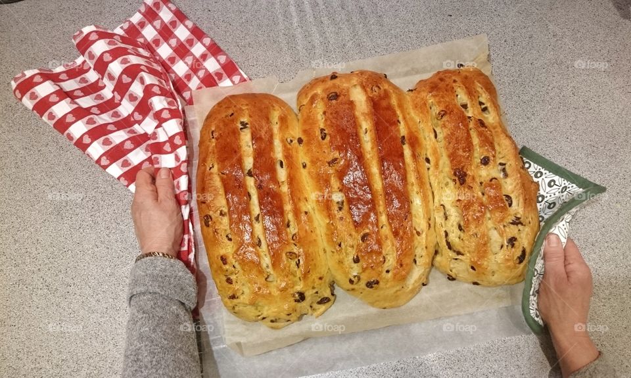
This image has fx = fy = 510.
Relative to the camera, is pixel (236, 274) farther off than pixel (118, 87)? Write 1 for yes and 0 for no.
0

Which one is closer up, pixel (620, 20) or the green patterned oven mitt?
green patterned oven mitt

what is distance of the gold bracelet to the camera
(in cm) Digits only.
65.0

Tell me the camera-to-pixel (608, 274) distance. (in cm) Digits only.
71.3

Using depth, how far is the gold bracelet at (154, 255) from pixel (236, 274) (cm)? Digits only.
11.9

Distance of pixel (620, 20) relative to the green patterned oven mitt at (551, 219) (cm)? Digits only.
39.3

